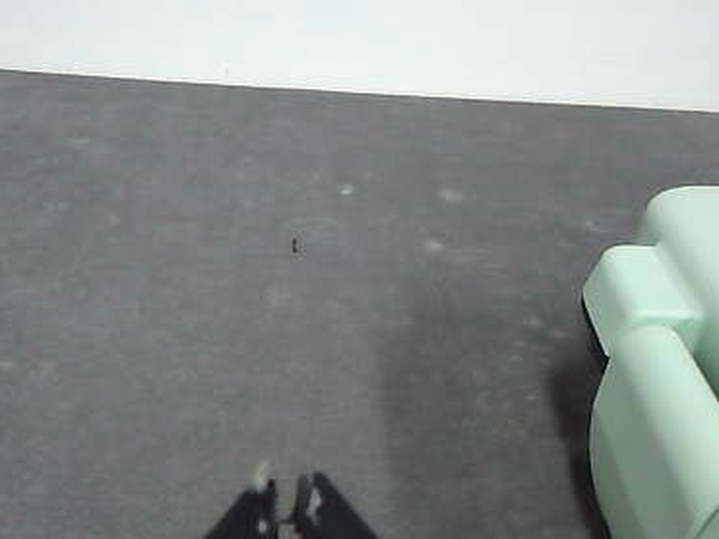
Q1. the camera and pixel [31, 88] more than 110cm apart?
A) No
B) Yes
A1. A

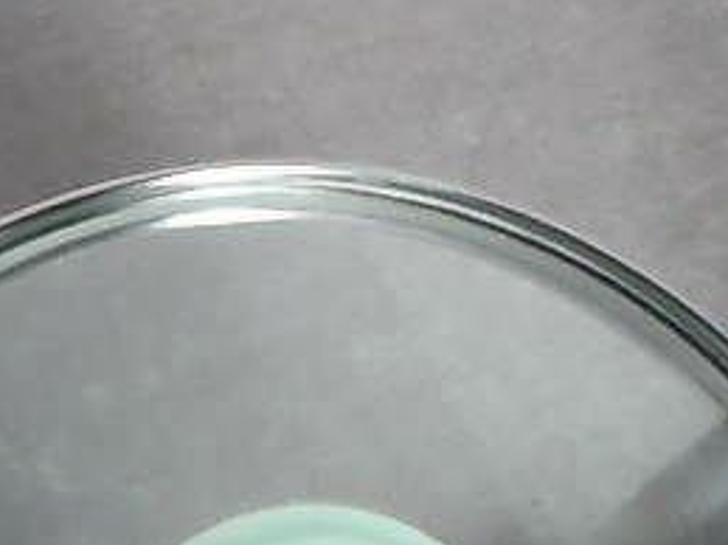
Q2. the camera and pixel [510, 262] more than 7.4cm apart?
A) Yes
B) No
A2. A

